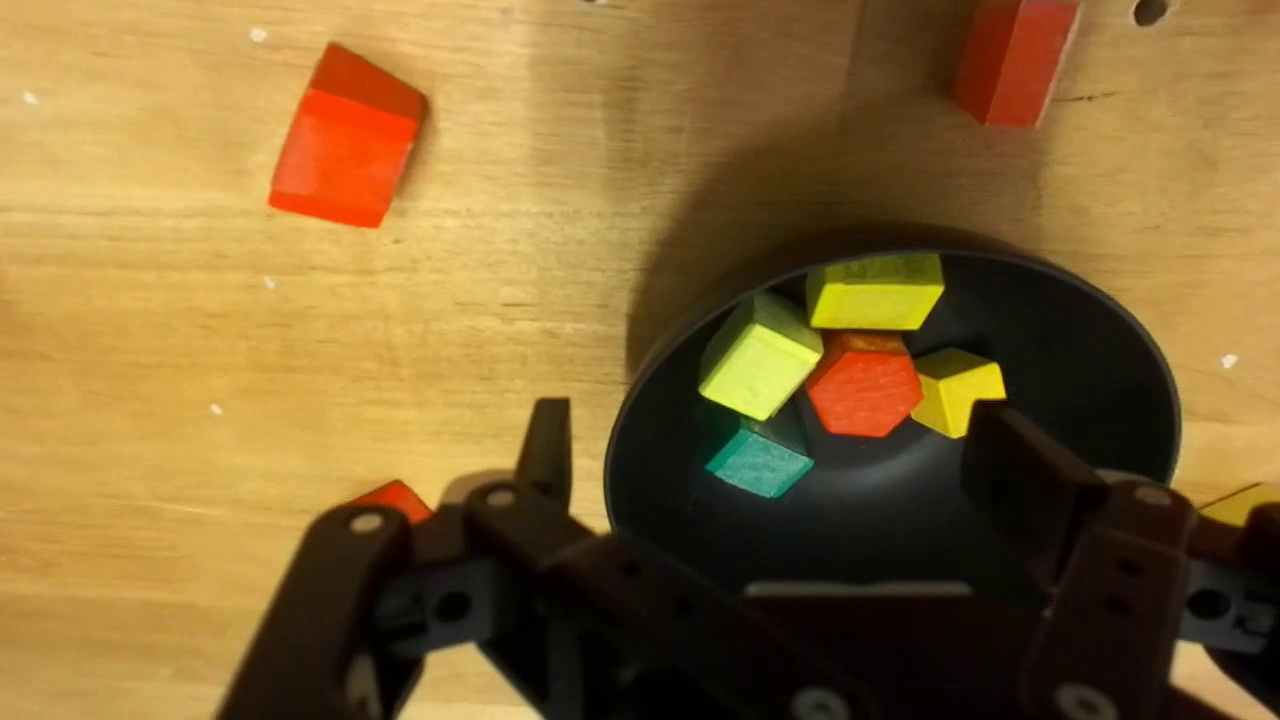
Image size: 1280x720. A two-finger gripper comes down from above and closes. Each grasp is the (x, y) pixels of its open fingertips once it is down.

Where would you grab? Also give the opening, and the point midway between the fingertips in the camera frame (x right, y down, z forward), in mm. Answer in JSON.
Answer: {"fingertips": [[289, 98], [447, 178]], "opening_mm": 51, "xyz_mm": [-85, -70, 230]}

